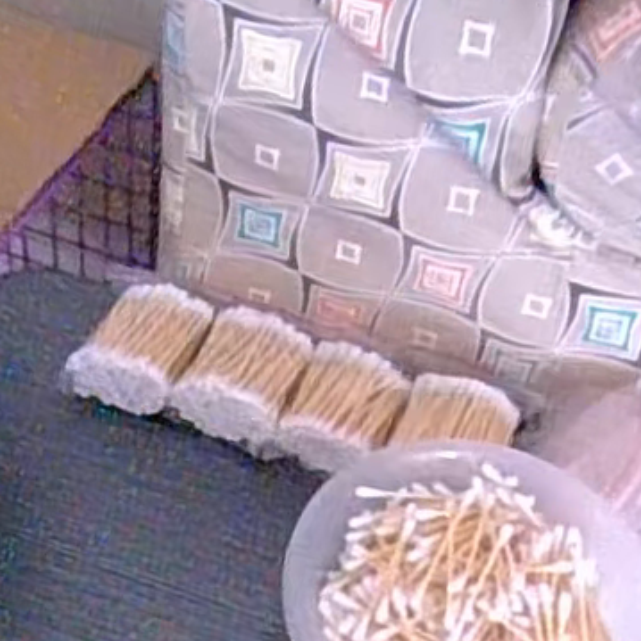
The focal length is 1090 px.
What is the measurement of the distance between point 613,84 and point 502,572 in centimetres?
22.3

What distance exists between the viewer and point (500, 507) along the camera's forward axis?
51.9cm

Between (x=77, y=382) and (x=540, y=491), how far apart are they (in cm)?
25.4

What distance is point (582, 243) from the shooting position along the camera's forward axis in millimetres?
561

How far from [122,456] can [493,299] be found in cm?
22.5

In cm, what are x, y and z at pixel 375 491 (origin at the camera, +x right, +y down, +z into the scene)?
(2.6, 8.2, 51.8)

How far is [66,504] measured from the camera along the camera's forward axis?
23.40 inches

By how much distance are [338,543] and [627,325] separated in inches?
7.95

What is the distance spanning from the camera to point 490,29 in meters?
0.480

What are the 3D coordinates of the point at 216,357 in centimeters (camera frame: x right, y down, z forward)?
(-5.8, 2.1, 60.6)

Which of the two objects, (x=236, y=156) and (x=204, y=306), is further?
(x=204, y=306)

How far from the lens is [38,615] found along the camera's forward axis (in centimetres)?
56.4

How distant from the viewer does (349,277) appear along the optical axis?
0.616 m

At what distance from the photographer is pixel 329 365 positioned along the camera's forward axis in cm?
61.0

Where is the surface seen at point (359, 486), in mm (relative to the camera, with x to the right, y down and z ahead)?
(19, 79, 517)

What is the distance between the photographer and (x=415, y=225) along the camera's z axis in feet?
1.883

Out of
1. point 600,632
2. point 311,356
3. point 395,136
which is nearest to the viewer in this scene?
point 600,632

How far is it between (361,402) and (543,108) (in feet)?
0.597

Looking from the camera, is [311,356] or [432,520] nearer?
[432,520]

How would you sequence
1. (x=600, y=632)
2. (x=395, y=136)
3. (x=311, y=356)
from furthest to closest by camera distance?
1. (x=311, y=356)
2. (x=395, y=136)
3. (x=600, y=632)

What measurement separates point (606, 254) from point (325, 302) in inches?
6.28

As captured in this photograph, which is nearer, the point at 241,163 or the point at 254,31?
the point at 254,31

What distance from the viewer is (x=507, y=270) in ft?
1.902
